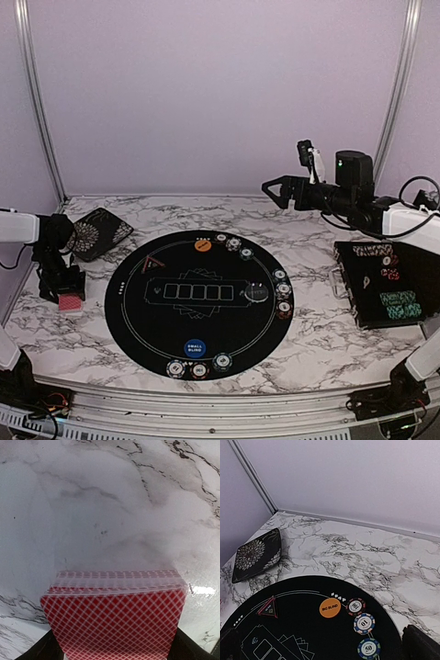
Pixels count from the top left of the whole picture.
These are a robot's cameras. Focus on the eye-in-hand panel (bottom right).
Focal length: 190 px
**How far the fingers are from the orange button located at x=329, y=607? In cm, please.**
31.9

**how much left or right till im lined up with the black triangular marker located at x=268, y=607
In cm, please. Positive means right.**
-13.2

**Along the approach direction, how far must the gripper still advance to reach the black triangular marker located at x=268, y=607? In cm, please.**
28.1

